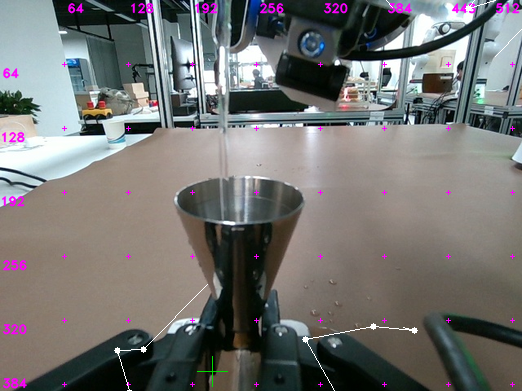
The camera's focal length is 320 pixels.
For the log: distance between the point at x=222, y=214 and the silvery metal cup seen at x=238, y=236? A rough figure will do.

about 3 centimeters

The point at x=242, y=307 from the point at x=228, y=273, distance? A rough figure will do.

about 2 centimeters

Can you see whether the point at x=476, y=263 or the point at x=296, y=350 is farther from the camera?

the point at x=476, y=263

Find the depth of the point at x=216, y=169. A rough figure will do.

about 69 centimeters

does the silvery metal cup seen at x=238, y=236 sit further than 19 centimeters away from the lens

no

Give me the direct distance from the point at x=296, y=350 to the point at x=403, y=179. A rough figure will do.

about 56 centimeters

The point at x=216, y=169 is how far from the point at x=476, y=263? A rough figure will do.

about 51 centimeters

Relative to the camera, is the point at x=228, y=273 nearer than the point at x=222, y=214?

yes

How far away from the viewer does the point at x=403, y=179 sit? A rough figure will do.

about 60 centimeters

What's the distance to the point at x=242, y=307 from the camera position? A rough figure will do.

about 11 centimeters

